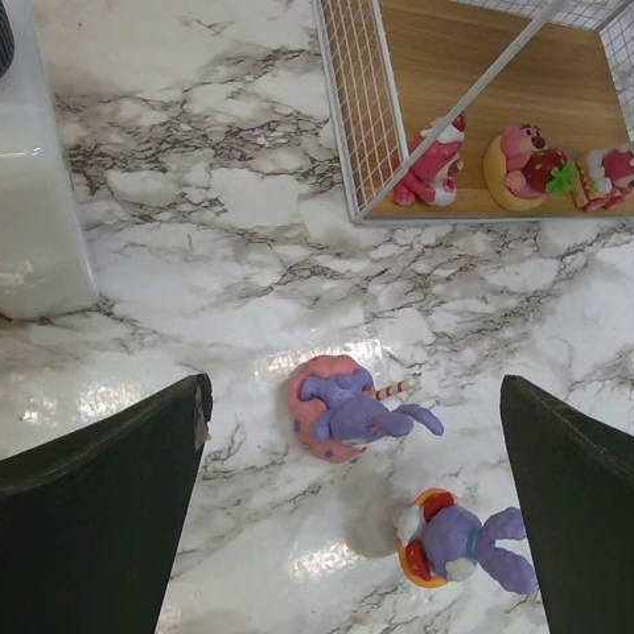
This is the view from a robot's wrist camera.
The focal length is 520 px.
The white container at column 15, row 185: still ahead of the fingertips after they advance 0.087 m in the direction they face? no
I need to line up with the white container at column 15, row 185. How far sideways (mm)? left: 95
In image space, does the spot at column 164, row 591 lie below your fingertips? yes
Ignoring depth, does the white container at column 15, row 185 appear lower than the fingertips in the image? no
